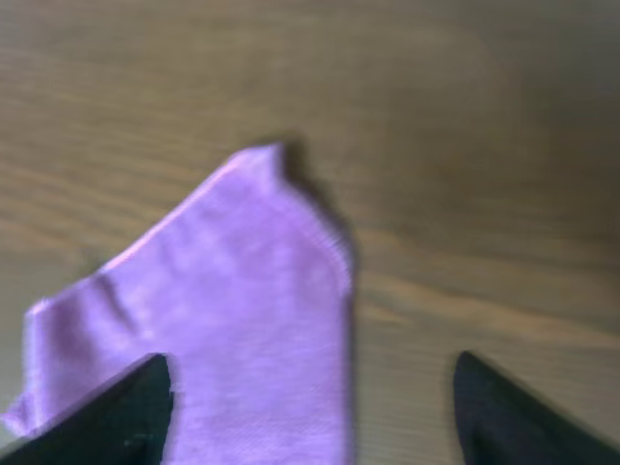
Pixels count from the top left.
State the distance between the gripper fingertips and the cloth located at <222, 295>. (in inches) Tell me briefly.
The gap is 6.6 inches.
